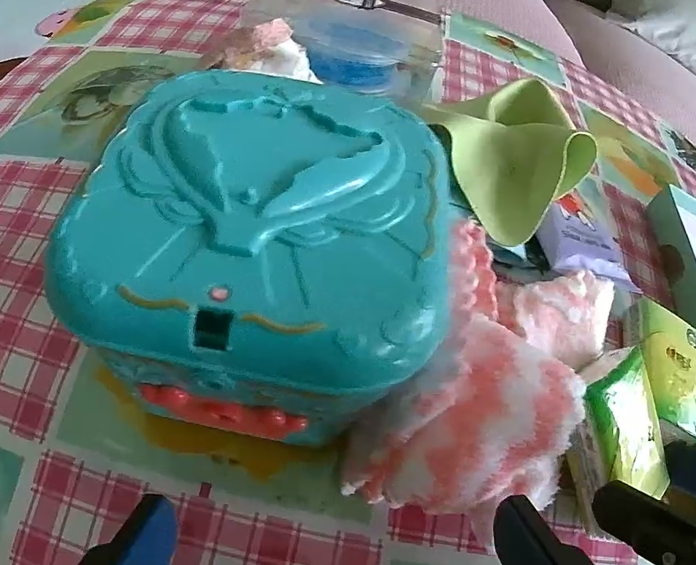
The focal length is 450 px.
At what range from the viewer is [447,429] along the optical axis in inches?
4.11

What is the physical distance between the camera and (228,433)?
13.9 cm

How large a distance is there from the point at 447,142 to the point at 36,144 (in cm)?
20.7

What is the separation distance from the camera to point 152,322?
69 millimetres

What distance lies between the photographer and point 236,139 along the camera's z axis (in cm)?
8.8

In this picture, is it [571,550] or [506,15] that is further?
[506,15]

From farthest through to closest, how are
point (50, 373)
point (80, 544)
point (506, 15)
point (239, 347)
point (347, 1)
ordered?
point (506, 15) → point (347, 1) → point (50, 373) → point (80, 544) → point (239, 347)

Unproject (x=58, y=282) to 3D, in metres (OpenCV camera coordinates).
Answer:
(-0.052, -0.003, 0.069)

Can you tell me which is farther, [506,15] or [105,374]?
[506,15]

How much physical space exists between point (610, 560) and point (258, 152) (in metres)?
0.195

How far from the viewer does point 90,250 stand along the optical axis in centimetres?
7.1

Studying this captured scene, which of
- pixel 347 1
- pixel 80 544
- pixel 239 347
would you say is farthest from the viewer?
pixel 347 1

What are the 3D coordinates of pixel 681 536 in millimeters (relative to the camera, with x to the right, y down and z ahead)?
(103, 68, 90)

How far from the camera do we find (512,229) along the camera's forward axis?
0.182 m

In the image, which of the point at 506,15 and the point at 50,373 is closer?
the point at 50,373

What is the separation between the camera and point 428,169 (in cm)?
9.8

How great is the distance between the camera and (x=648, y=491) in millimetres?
134

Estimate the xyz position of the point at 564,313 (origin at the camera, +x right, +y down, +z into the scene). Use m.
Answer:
(0.079, 0.008, 0.151)

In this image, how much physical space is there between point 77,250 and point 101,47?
0.274 meters

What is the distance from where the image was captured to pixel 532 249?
0.211 metres

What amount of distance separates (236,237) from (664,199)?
0.297 m

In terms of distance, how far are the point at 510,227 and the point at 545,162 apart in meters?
0.038
